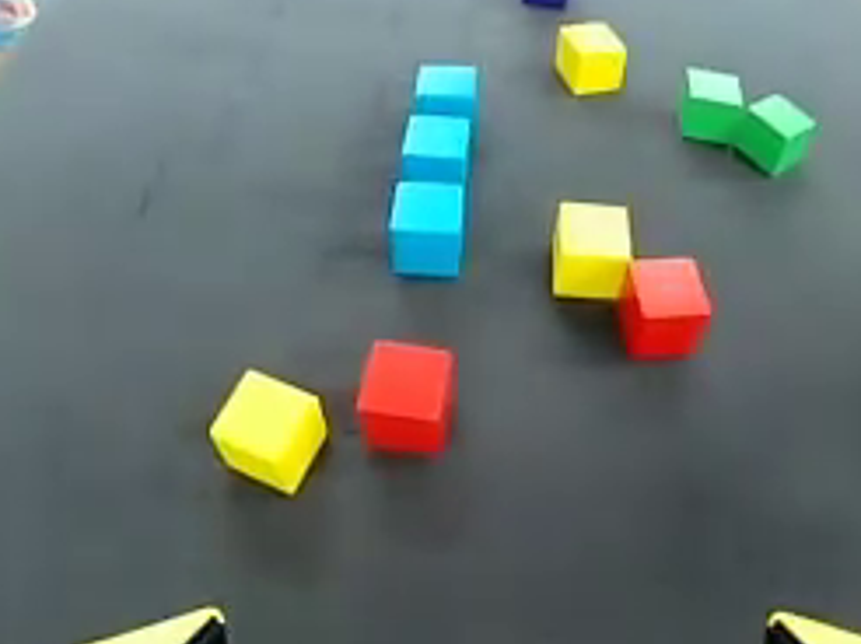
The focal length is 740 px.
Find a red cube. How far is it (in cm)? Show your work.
Position in the image: (407, 376)
Edges: (400, 449), (409, 344)
Size in pixels = √((409 − 400)² + (449 − 344)²) = 105 px
True size ≈ 3.9 cm
Depth = focal length × true size / size in pixels = 740 × 3.9 / 105 = 27.5 cm
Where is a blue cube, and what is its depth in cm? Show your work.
Position in the image: (432, 208)
Edges: (427, 183), (427, 278)
Size in pixels = 278 − 183 = 95 px
True size ≈ 4.2 cm
Depth = focal length × true size / size in pixels = 740 × 4.2 / 95 = 32.7 cm
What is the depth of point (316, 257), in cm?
33.5
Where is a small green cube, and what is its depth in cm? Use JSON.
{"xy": [775, 138], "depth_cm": 36.6}
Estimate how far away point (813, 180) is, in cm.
38.7
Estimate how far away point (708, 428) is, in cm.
29.8
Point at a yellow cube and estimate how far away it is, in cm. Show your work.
Position in the image: (267, 428)
Edges: (249, 473), (292, 385)
Size in pixels = √((292 − 249)² + (473 − 385)²) = 98 px
True size ≈ 3.6 cm
Depth = focal length × true size / size in pixels = 740 × 3.6 / 98 = 27.2 cm
